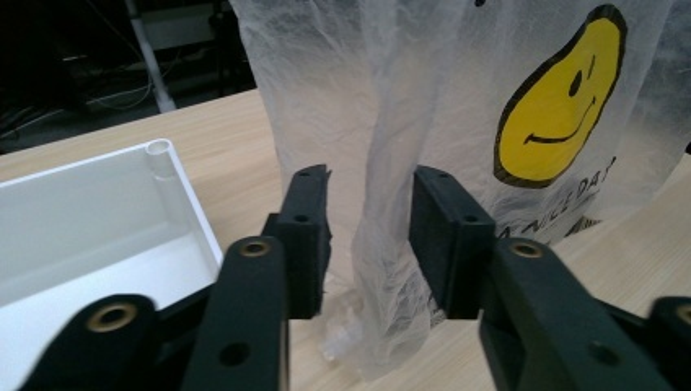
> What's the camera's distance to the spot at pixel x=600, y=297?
27.8 cm
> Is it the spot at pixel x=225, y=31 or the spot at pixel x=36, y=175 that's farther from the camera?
The spot at pixel x=225, y=31
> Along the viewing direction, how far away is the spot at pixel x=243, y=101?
46.1 cm
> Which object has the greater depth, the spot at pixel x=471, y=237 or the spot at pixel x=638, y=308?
The spot at pixel x=638, y=308
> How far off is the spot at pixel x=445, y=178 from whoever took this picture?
10.5 cm
